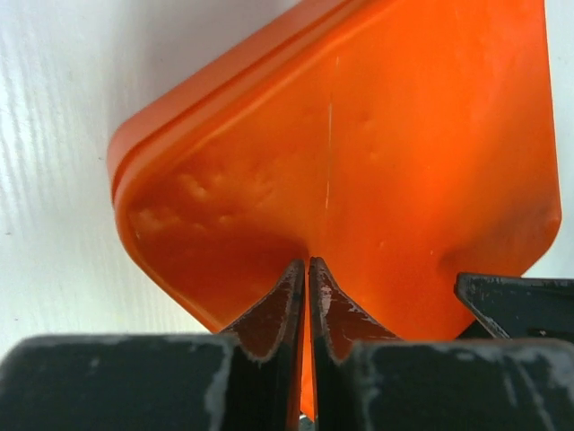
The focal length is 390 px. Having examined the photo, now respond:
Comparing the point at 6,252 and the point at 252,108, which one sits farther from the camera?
the point at 6,252

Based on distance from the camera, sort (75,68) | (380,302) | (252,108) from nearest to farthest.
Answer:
(252,108)
(75,68)
(380,302)

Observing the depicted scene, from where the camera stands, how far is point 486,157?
170 millimetres

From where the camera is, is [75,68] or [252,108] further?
[75,68]

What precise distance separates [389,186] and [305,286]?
55 mm

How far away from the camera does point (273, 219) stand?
5.24 inches

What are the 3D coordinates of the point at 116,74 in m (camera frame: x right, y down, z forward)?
(-0.068, -0.056, 0.158)

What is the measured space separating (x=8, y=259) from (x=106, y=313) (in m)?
0.048

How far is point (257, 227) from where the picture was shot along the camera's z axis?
0.431 feet

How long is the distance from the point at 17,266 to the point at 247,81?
0.420 feet

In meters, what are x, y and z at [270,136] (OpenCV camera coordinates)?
(-0.005, -0.025, 0.121)

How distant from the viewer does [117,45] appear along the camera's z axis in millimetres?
155

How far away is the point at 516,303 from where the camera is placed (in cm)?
16.2

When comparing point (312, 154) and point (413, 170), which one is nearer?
point (312, 154)

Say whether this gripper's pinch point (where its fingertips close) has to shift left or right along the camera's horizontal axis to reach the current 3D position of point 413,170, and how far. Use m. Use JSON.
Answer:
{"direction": "right", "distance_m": 0.044}

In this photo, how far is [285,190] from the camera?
13.1 cm

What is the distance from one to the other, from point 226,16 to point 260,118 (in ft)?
0.254

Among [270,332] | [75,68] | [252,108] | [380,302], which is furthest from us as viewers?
[380,302]

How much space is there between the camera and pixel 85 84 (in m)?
0.156

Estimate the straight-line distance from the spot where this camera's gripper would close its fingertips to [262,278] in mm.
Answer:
19

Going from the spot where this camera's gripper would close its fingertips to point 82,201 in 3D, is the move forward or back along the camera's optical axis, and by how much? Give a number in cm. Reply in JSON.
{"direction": "forward", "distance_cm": 2.1}

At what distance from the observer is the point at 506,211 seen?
19.4 cm

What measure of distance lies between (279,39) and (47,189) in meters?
0.111

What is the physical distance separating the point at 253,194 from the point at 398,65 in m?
0.067

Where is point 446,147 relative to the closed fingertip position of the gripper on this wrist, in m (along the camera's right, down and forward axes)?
(0.059, -0.047, 0.008)

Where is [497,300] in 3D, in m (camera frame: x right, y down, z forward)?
(0.093, 0.038, 0.165)

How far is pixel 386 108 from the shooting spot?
0.136m
